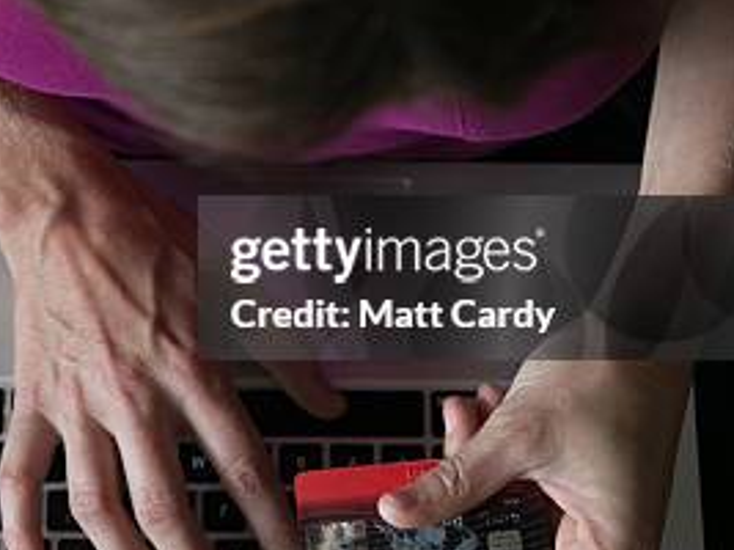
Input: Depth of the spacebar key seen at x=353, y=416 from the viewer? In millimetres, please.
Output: 978 mm
